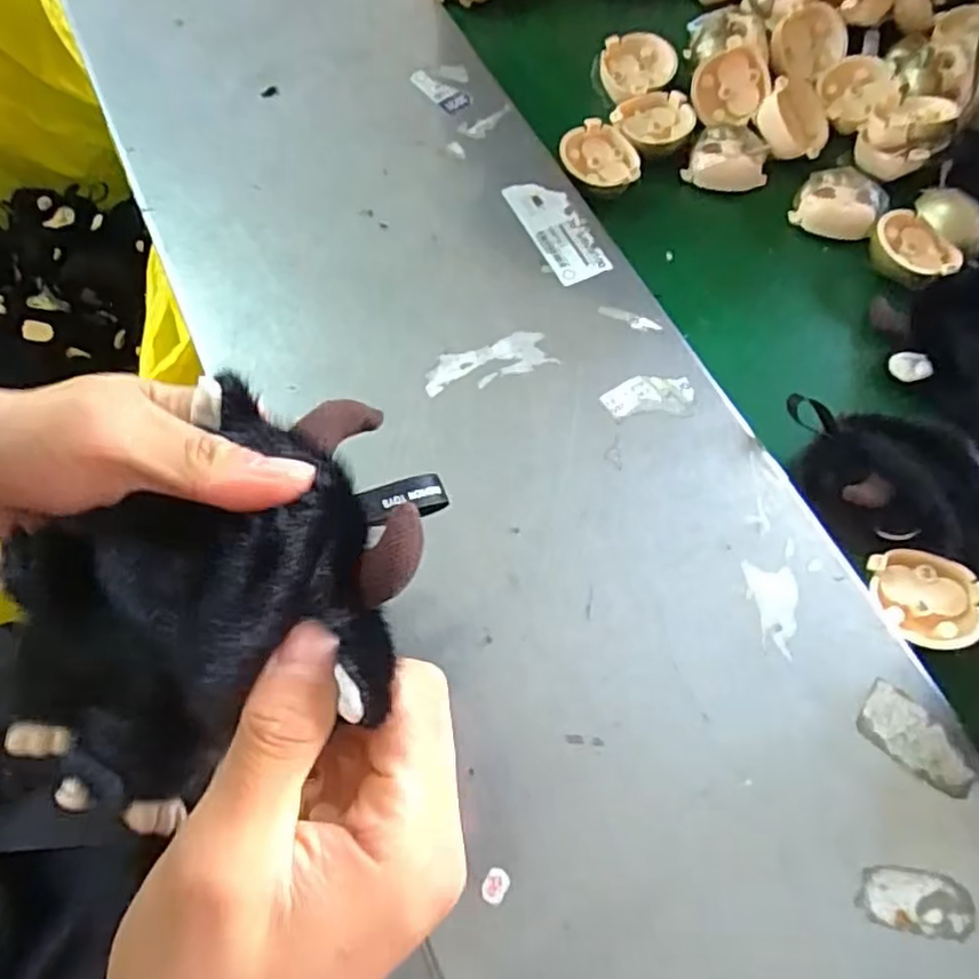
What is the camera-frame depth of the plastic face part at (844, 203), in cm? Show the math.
Opposite edges: (793, 203), (889, 203)
True span across the view ≈ 5.9 cm
Apparent span = 889 - 793 = 96 px
Focal length ≈ 710 px
Distance from the camera = focal length × true span / apparent span = 710 × 5.9 / 96 = 43.6 cm
